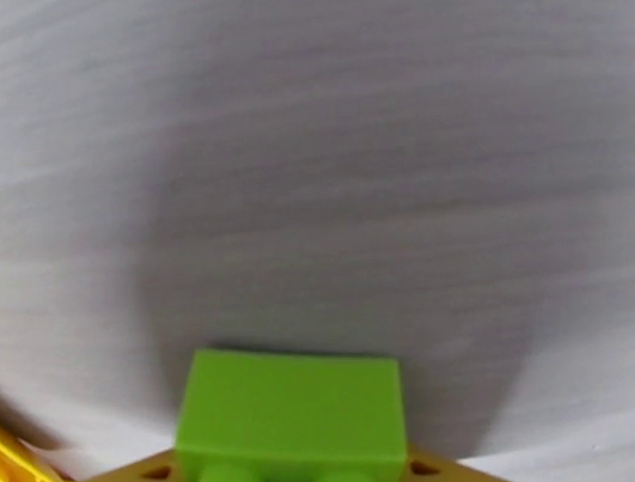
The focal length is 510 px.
(1) What's the depth of the lime brick at <288, 423> in this frame?
Solution: 68 millimetres.
(2) Has the spot at pixel <116, 310> got more than 200 millimetres of space between it and the camera? Yes or no?
Solution: No.
(3) whether the spot at pixel <610, 55> is farther from the viewer than the spot at pixel <166, 463>
Yes or no?
Solution: No.
(4) Tell me how far it is between the spot at pixel <533, 433> and the spot at pixel <358, 354>.
Solution: 43 millimetres.
(5) camera to the spot at pixel <358, 354> distance pls
Solution: 76 millimetres.
(6) If you measured straight from the spot at pixel <107, 427> to the lime brick at <288, 423> with a ruler, what would you get?
Solution: 54 millimetres.
